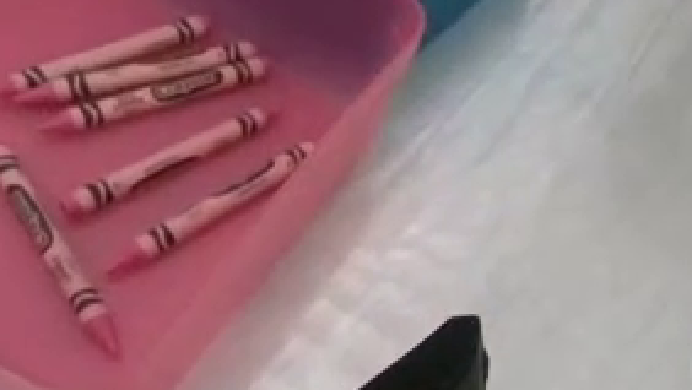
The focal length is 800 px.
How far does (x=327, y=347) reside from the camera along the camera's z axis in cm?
28.8

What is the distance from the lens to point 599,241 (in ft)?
1.09

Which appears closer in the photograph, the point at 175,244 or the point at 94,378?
the point at 94,378

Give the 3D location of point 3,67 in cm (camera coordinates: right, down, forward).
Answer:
(-12.7, -4.8, 33.9)

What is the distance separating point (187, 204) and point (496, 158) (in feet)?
0.43

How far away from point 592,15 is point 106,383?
304mm

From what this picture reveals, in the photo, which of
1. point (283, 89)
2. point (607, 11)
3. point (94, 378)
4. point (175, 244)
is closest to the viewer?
point (94, 378)

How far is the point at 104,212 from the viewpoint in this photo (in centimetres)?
30.6

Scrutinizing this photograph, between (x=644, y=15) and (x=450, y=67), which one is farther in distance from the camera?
(x=644, y=15)

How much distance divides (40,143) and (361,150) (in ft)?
0.38

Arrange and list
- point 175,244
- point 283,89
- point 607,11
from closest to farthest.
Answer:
point 175,244 < point 283,89 < point 607,11

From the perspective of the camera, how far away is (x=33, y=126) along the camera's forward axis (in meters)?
0.32

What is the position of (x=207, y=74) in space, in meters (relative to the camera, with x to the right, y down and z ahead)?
(-0.054, -0.049, 0.346)

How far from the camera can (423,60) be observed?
0.38 m

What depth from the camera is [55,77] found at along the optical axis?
0.33 m

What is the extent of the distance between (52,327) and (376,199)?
12.4cm

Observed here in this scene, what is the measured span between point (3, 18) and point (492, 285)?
22.2 centimetres

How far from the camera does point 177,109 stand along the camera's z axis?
338 millimetres

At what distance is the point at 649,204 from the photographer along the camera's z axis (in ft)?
1.15

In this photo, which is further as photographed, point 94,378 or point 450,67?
point 450,67

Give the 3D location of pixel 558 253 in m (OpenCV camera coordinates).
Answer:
(0.090, 0.025, 0.327)

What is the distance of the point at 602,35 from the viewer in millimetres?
416

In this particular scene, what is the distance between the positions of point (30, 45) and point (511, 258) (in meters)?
0.21
